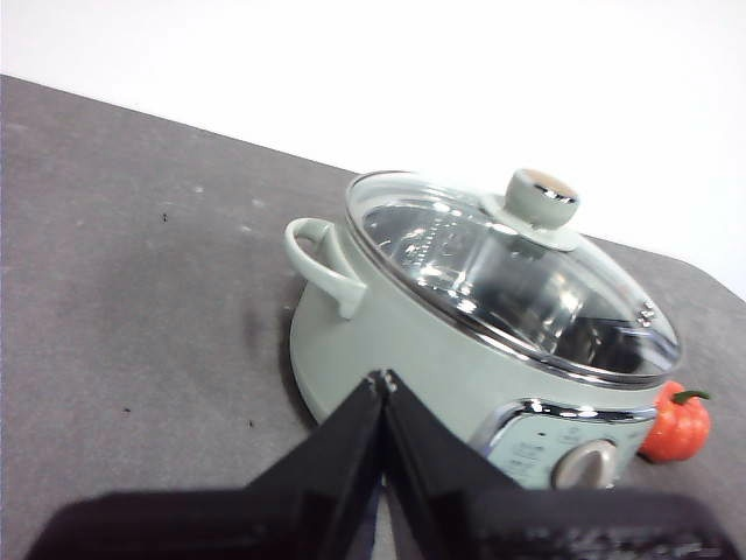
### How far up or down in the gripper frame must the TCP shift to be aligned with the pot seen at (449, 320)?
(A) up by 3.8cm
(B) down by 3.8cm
B

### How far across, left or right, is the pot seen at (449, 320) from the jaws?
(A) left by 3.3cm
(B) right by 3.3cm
B

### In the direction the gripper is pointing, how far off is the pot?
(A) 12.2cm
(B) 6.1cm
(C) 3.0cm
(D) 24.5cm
A

